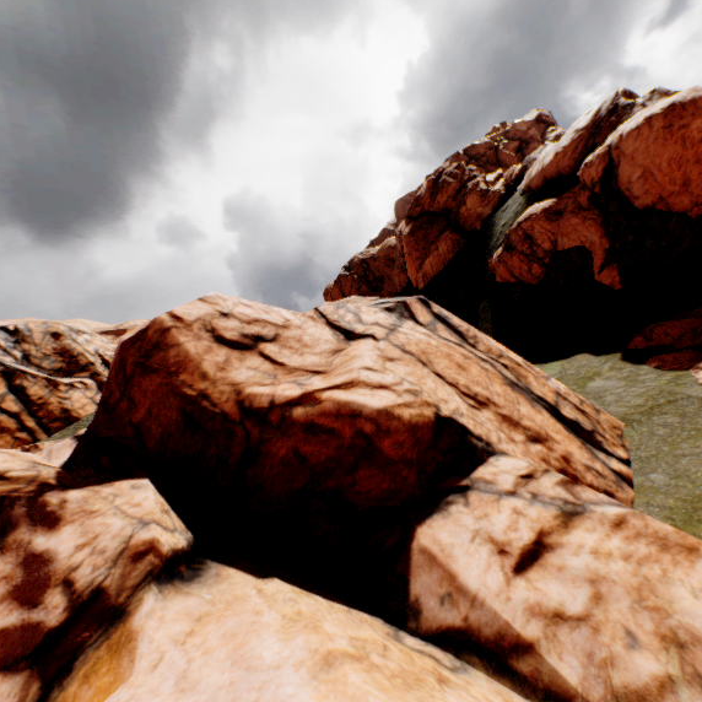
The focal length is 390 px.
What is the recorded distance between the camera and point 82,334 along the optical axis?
49103 millimetres

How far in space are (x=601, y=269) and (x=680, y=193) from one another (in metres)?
4.35

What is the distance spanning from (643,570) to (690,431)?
873 centimetres

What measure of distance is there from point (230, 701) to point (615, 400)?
1494 centimetres

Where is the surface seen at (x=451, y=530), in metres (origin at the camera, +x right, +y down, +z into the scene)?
(1.41, 2.54, 5.49)

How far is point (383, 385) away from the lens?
7121 millimetres

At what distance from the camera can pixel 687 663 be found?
3.67m

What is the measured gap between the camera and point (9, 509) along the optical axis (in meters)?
5.13

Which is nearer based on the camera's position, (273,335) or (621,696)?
(621,696)

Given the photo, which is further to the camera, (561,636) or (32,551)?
(32,551)

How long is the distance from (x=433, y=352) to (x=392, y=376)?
224cm

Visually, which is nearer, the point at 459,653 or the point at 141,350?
the point at 459,653

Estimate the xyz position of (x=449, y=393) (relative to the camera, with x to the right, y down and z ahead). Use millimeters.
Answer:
(2025, 883, 8068)

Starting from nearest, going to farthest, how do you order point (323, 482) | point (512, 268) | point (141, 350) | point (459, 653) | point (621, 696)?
point (621, 696), point (459, 653), point (323, 482), point (141, 350), point (512, 268)

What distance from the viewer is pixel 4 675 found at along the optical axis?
3770 mm

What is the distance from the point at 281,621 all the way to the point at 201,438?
348 cm

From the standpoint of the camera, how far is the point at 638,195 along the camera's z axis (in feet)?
63.2

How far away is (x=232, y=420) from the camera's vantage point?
22.0 ft

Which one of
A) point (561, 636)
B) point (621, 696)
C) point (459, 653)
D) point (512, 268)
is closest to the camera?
point (621, 696)

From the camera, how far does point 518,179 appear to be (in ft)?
111

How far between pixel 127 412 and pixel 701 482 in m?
12.5

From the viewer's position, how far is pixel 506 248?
2661 centimetres

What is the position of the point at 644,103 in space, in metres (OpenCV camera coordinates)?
(15.98, -13.42, 21.76)
